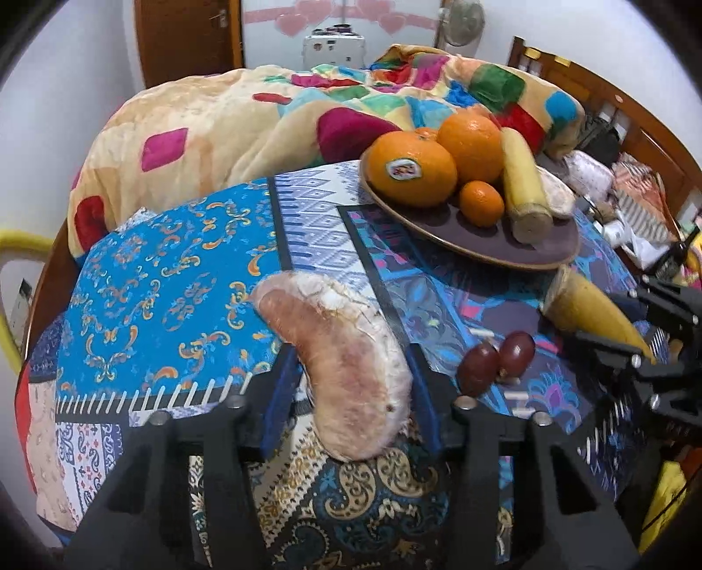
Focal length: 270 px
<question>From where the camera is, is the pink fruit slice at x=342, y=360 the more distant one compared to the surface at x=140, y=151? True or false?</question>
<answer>false</answer>
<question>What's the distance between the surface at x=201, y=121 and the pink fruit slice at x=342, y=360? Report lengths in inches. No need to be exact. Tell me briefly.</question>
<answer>Close to 19 inches.</answer>
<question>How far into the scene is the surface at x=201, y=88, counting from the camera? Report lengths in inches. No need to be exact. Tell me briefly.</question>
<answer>19 inches or so.</answer>
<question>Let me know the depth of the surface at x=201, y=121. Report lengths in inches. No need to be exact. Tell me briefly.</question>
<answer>It's roughly 14 inches from the lens.</answer>
